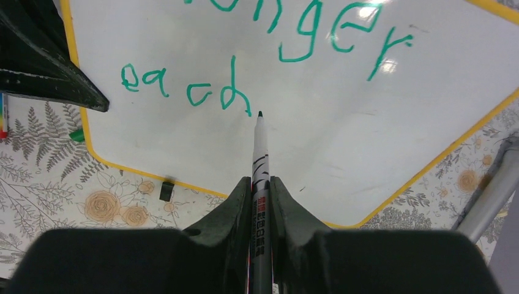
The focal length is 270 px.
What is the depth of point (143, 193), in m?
0.338
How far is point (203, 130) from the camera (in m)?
0.261
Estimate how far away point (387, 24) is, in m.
0.188
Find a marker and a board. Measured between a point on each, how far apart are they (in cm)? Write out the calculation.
Marker: pixel (260, 269), depth ~ 9.6 cm
Board: pixel (372, 78), depth ~ 21.6 cm
Offset across the image ~ 13.7 cm
Depth offset = 21.6 - 9.6 = 12.0 cm
Straight-line distance = sqrt(offset across the image**2 + depth offset**2) = sqrt(13.7**2 + 12.0**2) = 18.2 cm
